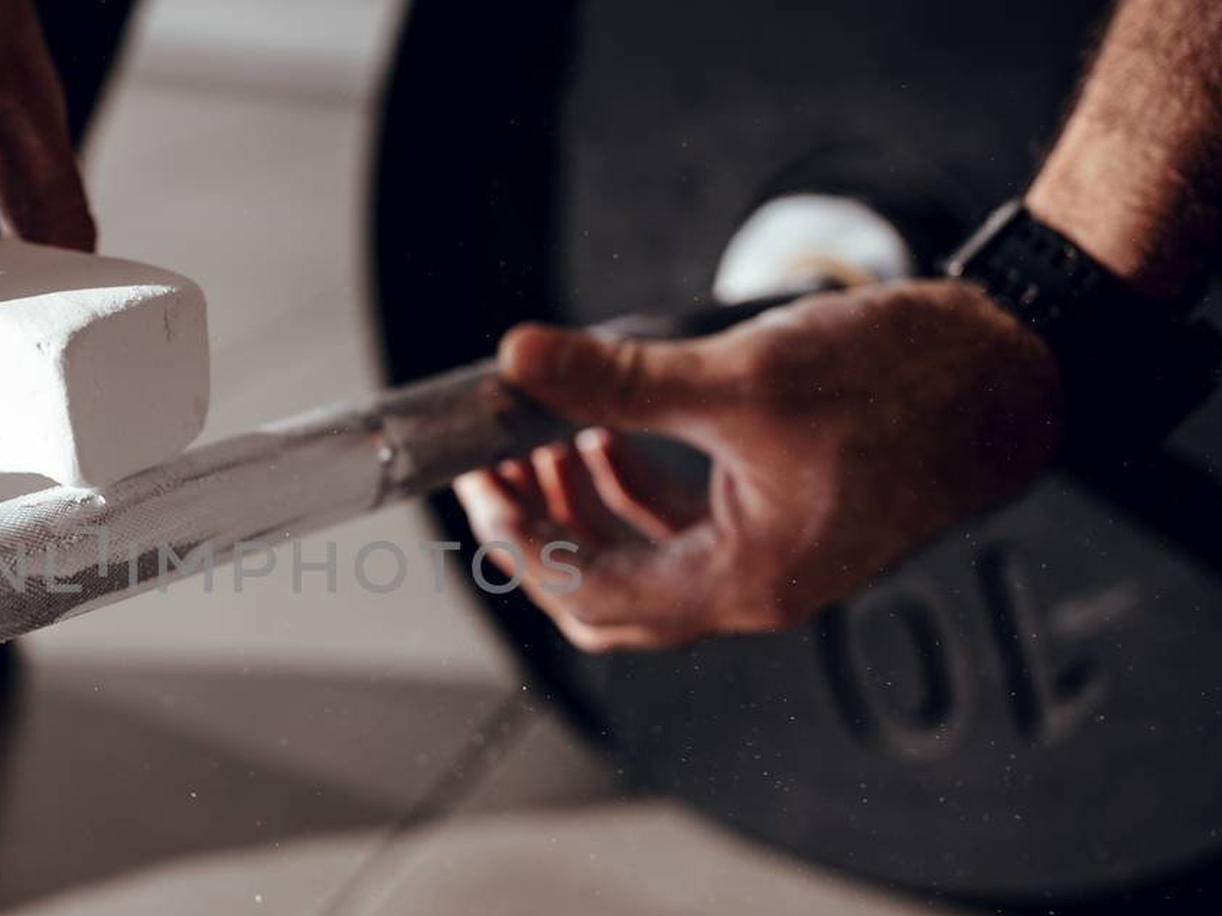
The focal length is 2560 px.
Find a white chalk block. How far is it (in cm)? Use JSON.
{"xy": [69, 361], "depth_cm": 49.2}
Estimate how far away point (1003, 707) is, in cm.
73.3
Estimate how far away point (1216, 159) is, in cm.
58.4
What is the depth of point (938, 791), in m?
0.74
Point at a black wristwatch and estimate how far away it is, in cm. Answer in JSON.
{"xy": [1094, 333], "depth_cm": 59.5}
